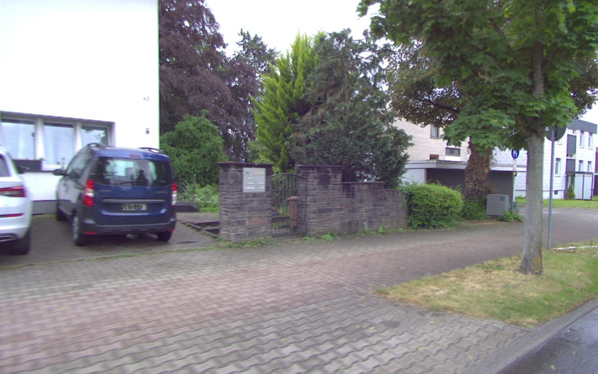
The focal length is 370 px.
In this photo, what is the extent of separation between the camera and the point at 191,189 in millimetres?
14849

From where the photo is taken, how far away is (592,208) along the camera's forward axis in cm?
2213

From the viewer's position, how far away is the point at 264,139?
1424cm

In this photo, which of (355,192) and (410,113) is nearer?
(355,192)

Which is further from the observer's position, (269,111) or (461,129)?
(269,111)

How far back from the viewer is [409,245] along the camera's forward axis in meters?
8.31

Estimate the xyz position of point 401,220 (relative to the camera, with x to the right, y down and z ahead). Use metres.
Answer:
(3.11, 0.97, 11.29)

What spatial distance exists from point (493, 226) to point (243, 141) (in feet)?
84.6

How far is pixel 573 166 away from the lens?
3397 cm

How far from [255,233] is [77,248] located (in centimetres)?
324

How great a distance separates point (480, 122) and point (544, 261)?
3.47 m

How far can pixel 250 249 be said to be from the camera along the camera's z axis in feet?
23.7

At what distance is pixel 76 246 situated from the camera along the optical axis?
666cm

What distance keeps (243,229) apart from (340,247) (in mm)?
2052

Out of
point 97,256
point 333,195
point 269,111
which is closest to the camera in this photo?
point 97,256

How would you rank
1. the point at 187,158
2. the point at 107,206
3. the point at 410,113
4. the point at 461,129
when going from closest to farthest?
the point at 461,129
the point at 107,206
the point at 187,158
the point at 410,113

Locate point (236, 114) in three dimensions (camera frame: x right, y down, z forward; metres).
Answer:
(-6.12, -6.83, 36.82)

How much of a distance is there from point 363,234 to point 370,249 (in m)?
2.08

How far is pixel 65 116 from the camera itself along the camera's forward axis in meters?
10.2

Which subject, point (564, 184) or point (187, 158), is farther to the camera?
point (564, 184)

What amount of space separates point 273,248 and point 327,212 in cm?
233

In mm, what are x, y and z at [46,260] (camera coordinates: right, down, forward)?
(-3790, 1055, 5726)

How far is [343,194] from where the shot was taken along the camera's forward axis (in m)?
9.65
